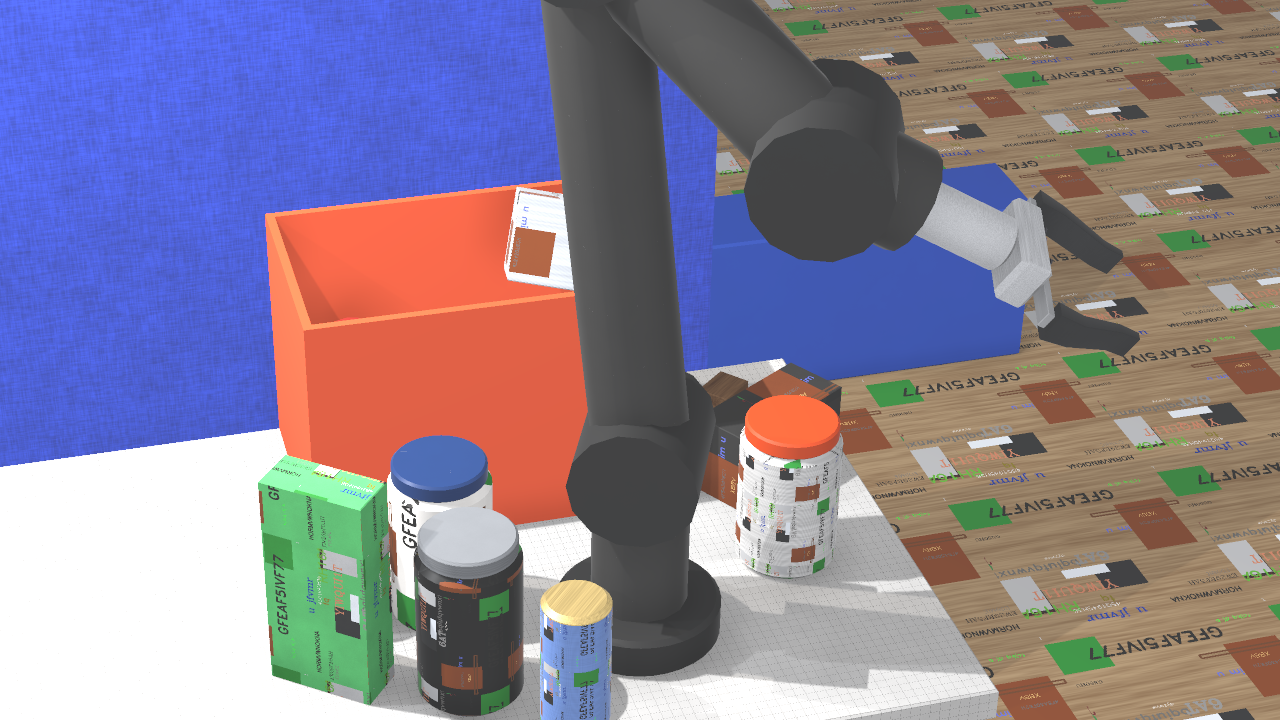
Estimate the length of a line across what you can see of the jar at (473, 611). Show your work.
True size ≈ 8.1 cm
Edge pixels: (415, 612), (523, 611)
Size in the image = √((523 − 415)² + (612 − 611)²) = 108 px
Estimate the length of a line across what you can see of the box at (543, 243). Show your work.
True size ≈ 7.7 cm
Edge pixels: (537, 284), (552, 192)
Size in the image = √((552 − 537)² + (284 − 192)²) = 93 px
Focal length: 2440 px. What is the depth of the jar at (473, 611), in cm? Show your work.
Distance = focal length × true size / size in the image = 2440 × 8.1 / 108 = 183.0 cm
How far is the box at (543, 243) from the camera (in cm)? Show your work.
Distance = focal length × true size / size in the image = 2440 × 7.7 / 93 = 202.0 cm
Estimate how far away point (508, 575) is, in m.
1.82
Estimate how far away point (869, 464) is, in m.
3.73
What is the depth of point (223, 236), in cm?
237.9
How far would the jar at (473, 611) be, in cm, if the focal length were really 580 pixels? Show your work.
Distance = focal length × true size / size in the image = 580 × 8.1 / 108 = 43.5 cm
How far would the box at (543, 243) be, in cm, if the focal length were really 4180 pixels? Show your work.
Distance = focal length × true size / size in the image = 4180 × 7.7 / 93 = 346.1 cm
